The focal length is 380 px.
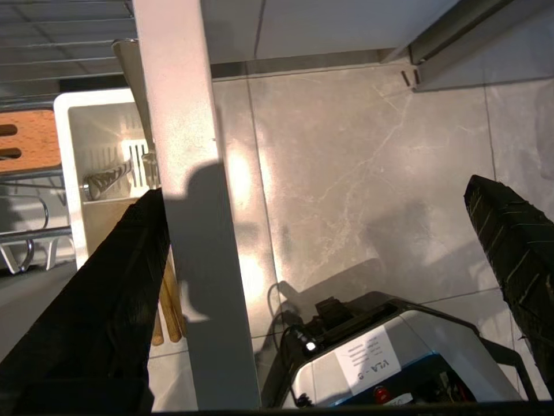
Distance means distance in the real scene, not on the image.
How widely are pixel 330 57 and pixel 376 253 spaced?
469 millimetres

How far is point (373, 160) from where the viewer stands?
0.878 m

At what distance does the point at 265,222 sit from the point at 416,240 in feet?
1.223

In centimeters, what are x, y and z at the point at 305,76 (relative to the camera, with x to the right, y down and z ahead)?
(6.4, -29.8, 85.0)

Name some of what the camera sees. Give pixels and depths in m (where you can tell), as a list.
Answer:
- beige panel (192,219)
- white plastic utensil caddy (89,149)
- grey floor tiles (360,173): 0.876 m

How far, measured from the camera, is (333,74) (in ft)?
2.814

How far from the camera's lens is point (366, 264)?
2.915 ft

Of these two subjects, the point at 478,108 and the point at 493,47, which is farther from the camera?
the point at 478,108

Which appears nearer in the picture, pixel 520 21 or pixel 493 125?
pixel 520 21

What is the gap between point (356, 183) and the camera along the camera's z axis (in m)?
0.876

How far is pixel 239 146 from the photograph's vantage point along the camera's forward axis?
2.750ft

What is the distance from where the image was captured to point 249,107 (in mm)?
838

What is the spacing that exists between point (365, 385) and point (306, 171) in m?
0.458

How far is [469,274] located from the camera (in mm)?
920

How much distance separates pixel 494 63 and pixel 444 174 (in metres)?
0.271

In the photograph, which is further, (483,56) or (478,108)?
(478,108)

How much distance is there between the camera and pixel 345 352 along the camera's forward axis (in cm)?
64.0

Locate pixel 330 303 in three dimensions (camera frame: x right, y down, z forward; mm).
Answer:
(121, 216, 840)
